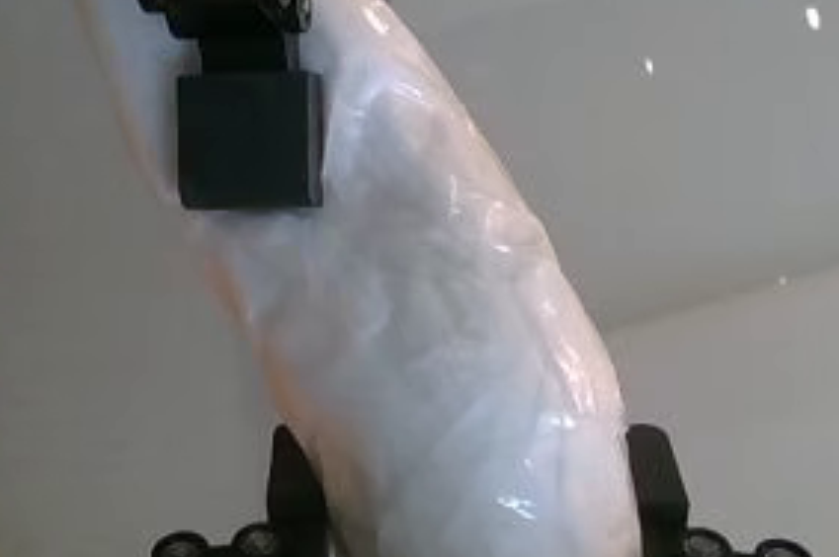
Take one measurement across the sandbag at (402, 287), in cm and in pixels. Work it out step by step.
Actual size: about 4.3 cm
Edge pixels: (257, 360), (538, 219)
Apparent size = sqrt((538 - 257)^2 + (360 - 219)^2) = 314 px
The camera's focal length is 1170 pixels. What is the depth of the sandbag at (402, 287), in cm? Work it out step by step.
Distance = focal length * actual size / apparent size = 1170 * 4.3 / 314 = 16.0 cm
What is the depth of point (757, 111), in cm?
91.7
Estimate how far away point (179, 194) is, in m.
0.159
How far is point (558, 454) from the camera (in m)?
0.144
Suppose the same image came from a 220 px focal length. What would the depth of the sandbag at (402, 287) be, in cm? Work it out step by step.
Distance = focal length * actual size / apparent size = 220 * 4.3 / 314 = 3.0 cm
